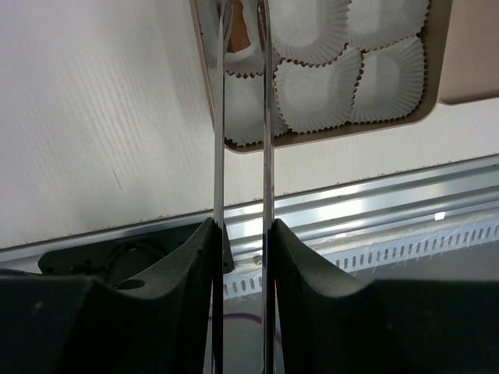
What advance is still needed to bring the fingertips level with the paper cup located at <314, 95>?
Approx. 0.156 m
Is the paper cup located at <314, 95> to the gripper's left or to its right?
Right
